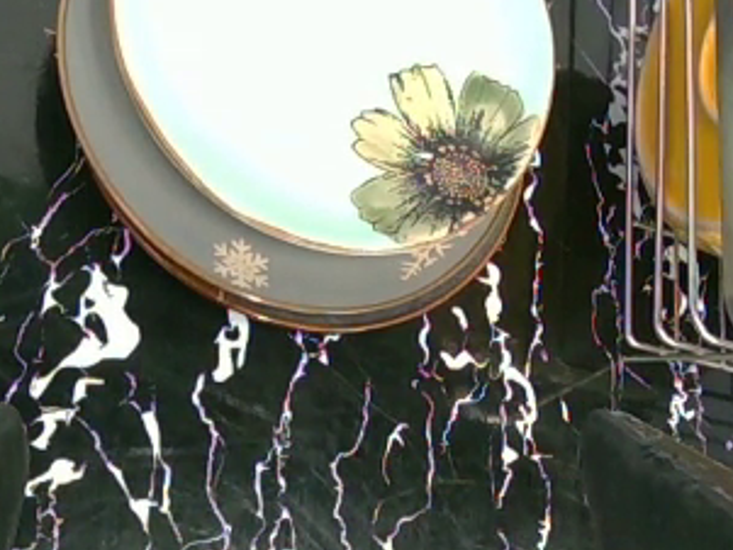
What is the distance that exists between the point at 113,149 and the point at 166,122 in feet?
0.076

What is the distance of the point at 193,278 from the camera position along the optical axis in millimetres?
368

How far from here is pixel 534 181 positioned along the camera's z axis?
0.488 metres

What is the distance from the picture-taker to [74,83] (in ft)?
1.172

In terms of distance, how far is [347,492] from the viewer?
402 millimetres

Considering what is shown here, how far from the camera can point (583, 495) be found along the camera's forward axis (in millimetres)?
451

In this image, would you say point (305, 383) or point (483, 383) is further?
point (483, 383)

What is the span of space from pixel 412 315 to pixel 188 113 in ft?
0.412

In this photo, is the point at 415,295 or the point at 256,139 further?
the point at 415,295

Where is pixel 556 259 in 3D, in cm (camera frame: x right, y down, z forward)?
(9.5, -0.8, 48.1)

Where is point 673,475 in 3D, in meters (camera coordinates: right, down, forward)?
(0.037, 0.024, 0.116)

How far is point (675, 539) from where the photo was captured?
0.374ft

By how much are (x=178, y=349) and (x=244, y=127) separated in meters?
0.094

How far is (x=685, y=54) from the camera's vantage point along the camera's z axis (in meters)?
0.440

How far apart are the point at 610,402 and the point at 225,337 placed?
0.198m

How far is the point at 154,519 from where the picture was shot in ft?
1.198

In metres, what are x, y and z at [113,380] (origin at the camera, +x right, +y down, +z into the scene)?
(-0.101, 0.042, 0.372)

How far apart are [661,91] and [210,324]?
243mm

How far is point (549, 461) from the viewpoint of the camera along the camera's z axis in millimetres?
449

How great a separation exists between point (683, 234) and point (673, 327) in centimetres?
7.4

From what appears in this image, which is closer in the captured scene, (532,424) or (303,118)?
(303,118)

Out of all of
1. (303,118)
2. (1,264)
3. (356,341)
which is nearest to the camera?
(1,264)

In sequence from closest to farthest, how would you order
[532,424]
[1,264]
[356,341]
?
1. [1,264]
2. [356,341]
3. [532,424]
